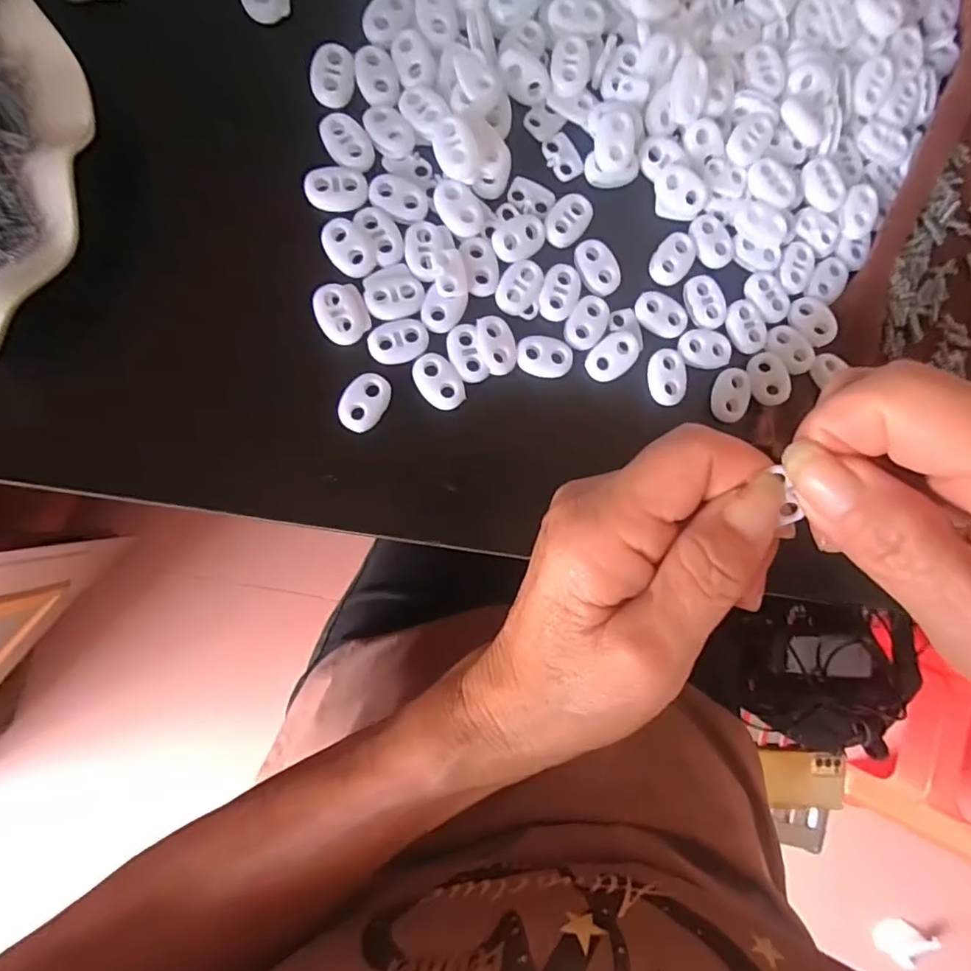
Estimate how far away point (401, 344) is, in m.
0.207
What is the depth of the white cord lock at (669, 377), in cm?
22.4
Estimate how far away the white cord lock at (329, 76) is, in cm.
20.9
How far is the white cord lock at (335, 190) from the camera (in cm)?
20.7
